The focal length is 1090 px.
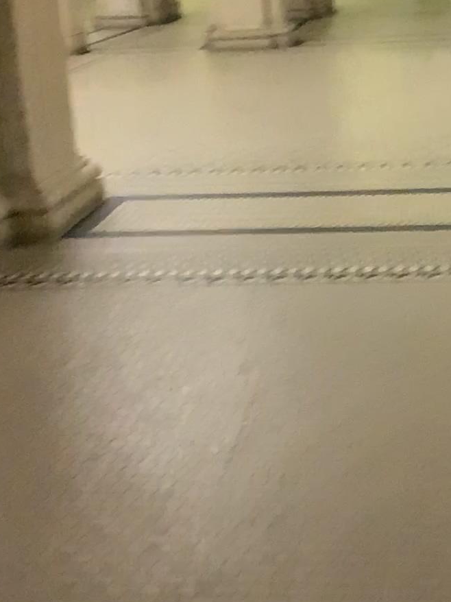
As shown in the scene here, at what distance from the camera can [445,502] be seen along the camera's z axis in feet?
8.77

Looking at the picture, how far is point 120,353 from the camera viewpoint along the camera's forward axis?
148 inches

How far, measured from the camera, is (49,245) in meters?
5.08

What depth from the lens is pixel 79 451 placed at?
3.10 m

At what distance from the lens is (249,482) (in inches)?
112

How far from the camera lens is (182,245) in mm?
4914

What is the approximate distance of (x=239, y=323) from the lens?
3.97 meters
